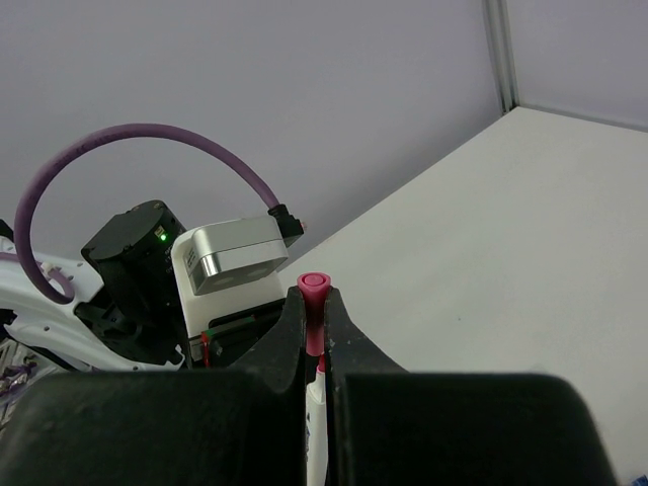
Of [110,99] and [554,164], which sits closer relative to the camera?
[110,99]

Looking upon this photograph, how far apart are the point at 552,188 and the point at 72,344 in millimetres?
689

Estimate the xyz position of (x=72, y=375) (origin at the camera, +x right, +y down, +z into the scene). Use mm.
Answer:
(-22, 12, 35)

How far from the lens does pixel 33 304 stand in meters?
0.353

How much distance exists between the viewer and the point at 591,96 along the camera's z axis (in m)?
0.699

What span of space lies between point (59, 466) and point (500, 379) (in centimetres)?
3.6

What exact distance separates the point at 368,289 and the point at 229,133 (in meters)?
0.347

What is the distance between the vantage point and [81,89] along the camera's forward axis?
55.8 cm

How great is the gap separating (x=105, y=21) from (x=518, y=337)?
2.210 ft

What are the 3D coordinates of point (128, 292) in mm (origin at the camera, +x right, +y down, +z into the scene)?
(-126, 31, 256)

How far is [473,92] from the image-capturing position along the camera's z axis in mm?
831

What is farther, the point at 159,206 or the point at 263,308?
the point at 159,206

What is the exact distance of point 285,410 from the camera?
0.046 metres

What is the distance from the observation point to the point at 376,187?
0.838 meters

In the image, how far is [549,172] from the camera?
64.4cm

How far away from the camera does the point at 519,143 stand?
0.732 metres

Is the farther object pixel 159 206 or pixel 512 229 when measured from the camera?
pixel 512 229

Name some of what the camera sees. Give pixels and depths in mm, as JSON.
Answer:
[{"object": "red cap", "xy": [312, 282], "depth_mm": 139}]
